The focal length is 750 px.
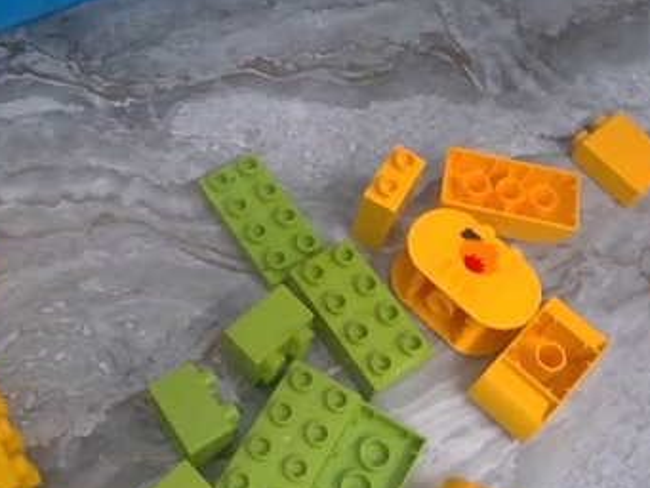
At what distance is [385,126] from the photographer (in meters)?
0.390

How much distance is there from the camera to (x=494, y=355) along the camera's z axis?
1.103 ft

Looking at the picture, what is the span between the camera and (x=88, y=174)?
35.6cm

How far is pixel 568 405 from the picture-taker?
329mm

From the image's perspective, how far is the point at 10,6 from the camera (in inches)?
14.04

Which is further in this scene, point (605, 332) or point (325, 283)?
point (605, 332)

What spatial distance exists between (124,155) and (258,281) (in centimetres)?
9.3

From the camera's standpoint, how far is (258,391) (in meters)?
0.314

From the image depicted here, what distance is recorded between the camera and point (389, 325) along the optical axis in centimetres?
31.3

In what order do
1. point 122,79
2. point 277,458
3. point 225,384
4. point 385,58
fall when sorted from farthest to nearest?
point 385,58 → point 122,79 → point 225,384 → point 277,458

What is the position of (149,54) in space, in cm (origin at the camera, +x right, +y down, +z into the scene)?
(-9.2, -9.9, 39.5)

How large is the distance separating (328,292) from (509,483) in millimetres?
110

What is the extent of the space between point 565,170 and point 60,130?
25.4 cm

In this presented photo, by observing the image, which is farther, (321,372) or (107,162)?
(107,162)

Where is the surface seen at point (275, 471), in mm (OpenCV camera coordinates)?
(-19, 87, 280)

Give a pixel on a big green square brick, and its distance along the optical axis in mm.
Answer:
[317, 462], 284 mm

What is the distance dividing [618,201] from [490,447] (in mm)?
149

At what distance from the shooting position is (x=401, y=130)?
0.390 metres
